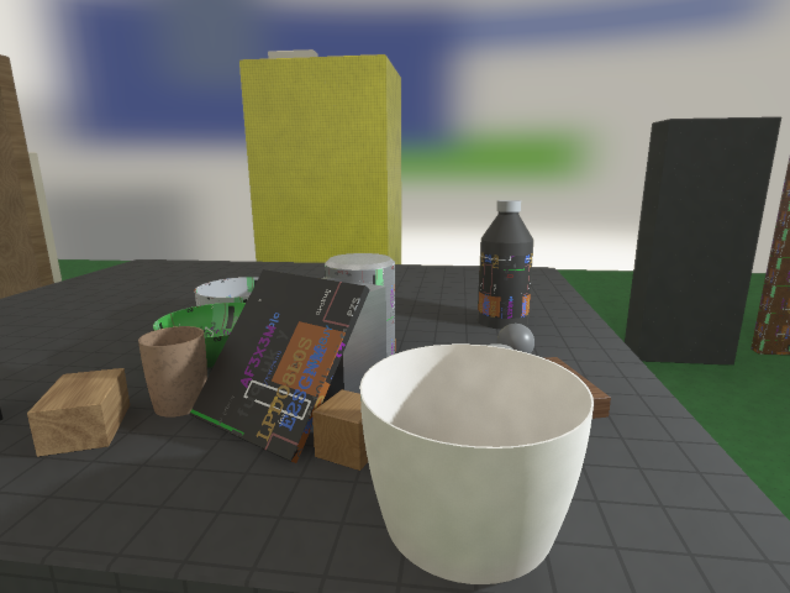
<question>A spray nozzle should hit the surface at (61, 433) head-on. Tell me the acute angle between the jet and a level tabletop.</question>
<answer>0°</answer>
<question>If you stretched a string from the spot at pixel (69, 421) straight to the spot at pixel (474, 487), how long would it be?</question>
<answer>30.8 cm</answer>
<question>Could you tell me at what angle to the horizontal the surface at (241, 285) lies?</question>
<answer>88°</answer>
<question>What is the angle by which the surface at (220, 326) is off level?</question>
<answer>51°</answer>
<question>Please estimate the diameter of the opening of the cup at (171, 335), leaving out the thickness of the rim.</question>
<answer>4.8 cm</answer>
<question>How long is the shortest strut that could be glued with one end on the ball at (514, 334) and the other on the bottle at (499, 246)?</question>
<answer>7.8 cm</answer>
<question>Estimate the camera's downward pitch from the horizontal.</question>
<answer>15°</answer>
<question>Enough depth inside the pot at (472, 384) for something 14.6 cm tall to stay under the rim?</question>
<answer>no</answer>
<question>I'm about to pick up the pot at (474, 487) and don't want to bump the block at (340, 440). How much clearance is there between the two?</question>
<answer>2.2 cm</answer>
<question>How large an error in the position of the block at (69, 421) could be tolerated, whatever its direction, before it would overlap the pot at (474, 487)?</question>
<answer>21.2 cm</answer>
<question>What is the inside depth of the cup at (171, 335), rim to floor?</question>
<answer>6.1 cm</answer>
